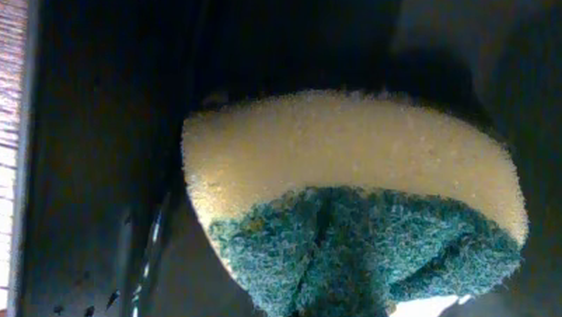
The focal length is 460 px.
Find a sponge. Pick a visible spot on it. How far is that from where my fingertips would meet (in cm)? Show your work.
Where the fingertips would meet: at (337, 303), depth ~ 9.5 cm
Sponge: at (355, 191), depth ~ 7.2 cm
Ahead = object depth - fingertip depth = 7.2 - 9.5 = -2.3 cm
Right of the fingertips ~ 0.3 cm
Down from the fingertips ~ -2.6 cm
Distance = sqrt(ahead**2 + right**2 + down**2) = sqrt((-2.3)**2 + 0.3**2 + (-2.6)**2) = 3.5 cm
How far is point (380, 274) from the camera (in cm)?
7.9
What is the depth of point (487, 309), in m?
0.109
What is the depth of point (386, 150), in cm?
7.7
